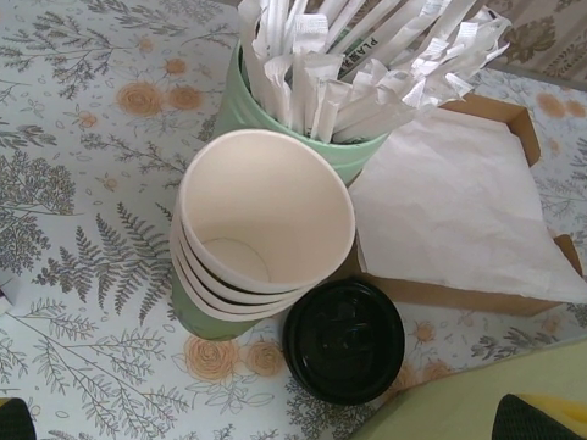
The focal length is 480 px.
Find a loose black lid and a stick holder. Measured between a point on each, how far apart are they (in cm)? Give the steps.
Loose black lid: at (344, 339), depth ≈ 36.0 cm
Stick holder: at (348, 152), depth ≈ 26.5 cm
Offset across the image ≈ 12.4 cm
Depth offset = 36.0 − 26.5 = 9.5 cm
Distance = √(offset across the image² + depth offset²) = √(12.4² + 9.5²) = 15.6 cm
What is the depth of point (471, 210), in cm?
41.9
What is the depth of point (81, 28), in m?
0.451
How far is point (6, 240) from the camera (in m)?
0.347
